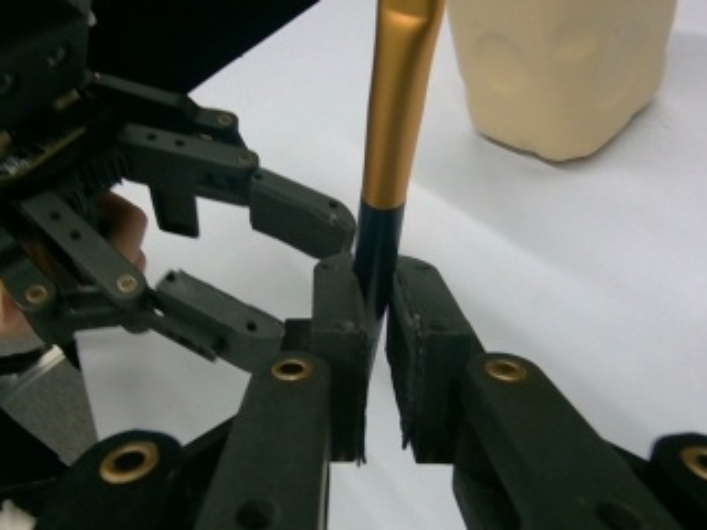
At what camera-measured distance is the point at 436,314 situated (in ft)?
0.264

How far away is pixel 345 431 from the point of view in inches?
3.05

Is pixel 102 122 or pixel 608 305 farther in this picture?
pixel 608 305

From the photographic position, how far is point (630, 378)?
19.2 centimetres

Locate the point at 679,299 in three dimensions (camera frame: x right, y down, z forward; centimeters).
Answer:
(13.4, 1.4, 20.4)

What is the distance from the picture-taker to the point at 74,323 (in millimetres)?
128

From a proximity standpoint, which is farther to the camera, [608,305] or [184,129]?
[608,305]

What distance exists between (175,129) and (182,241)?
0.186 m

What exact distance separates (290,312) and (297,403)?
8.28 inches

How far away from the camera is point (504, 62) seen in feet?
0.762

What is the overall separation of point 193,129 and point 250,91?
0.305 meters

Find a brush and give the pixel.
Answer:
(392, 133)

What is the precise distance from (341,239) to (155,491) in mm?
111

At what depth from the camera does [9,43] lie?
133 mm

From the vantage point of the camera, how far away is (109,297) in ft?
0.412

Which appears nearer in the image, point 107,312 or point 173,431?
point 107,312

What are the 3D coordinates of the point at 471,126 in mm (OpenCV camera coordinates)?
(76, -89, 313)

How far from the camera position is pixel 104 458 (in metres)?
0.055
